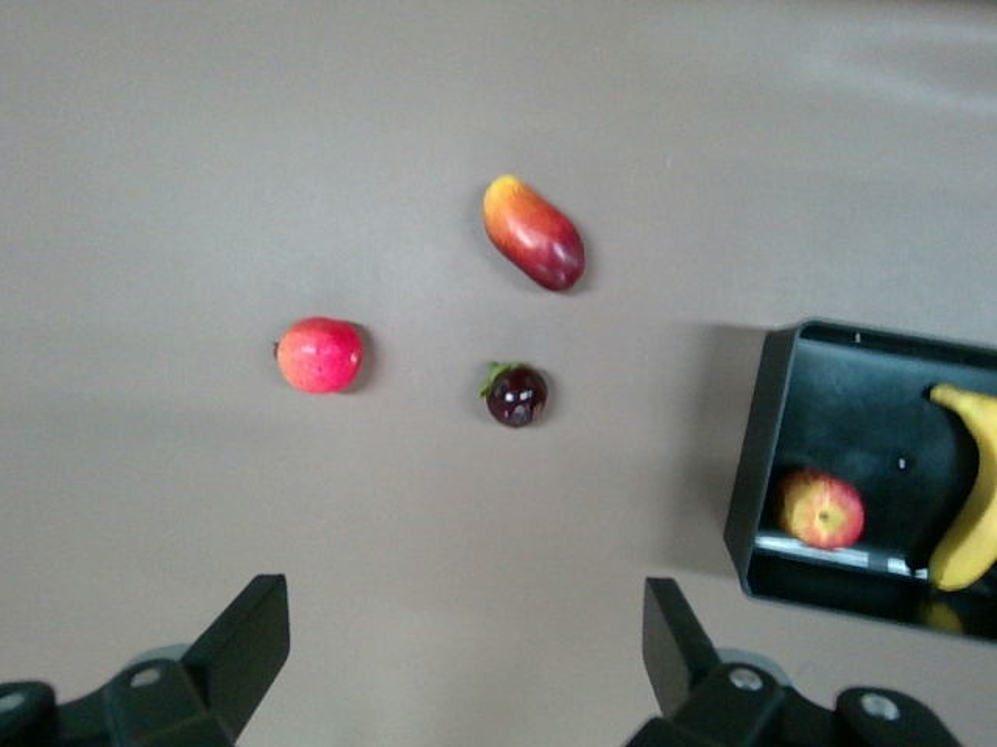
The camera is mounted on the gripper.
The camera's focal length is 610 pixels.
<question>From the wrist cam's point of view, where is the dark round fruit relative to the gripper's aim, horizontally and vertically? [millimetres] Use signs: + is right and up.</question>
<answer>20, 15</answer>
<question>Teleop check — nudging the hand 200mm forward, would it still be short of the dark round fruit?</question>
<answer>Yes</answer>
